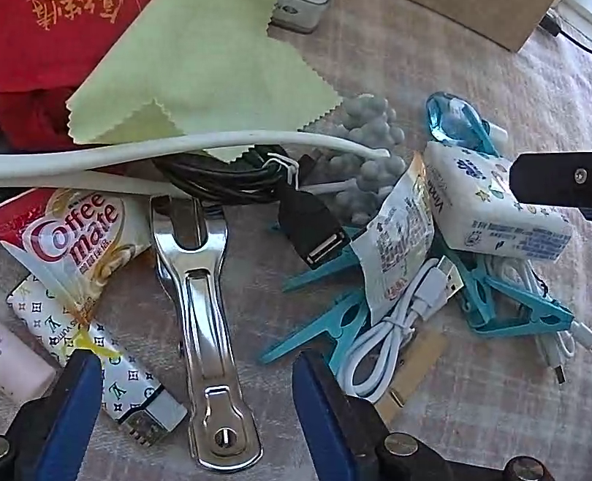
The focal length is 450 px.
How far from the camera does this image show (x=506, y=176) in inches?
7.90

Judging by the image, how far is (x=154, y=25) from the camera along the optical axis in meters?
0.15

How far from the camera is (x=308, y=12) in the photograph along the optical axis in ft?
0.71

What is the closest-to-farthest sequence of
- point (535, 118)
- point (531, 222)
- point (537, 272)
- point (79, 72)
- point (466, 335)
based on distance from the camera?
point (79, 72)
point (531, 222)
point (466, 335)
point (537, 272)
point (535, 118)

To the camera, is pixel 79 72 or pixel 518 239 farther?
pixel 518 239

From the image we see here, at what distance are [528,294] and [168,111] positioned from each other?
18.1cm

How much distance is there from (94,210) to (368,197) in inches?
4.19

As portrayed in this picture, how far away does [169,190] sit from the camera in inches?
6.75

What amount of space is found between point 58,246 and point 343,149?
0.369 feet

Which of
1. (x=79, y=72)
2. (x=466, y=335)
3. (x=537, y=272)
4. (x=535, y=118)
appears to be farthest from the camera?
(x=535, y=118)

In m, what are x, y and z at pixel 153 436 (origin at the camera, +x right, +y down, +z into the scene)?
(-0.050, 0.073, 0.148)

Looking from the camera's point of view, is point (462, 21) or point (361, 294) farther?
point (462, 21)

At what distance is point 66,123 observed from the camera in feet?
0.46

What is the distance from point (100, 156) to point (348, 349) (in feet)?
0.40

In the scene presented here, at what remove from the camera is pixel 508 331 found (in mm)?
200

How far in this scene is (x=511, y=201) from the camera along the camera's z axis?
7.20 inches

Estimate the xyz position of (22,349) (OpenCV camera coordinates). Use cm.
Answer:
(-9.7, 4.0, 13.6)

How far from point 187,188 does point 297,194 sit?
0.04m

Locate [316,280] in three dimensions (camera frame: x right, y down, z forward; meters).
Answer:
(0.008, 0.016, 0.185)

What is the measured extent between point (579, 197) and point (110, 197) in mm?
177

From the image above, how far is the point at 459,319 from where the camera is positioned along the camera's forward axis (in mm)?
211

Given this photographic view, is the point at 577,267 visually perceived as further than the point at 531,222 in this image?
Yes

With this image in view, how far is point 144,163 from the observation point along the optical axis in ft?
0.56
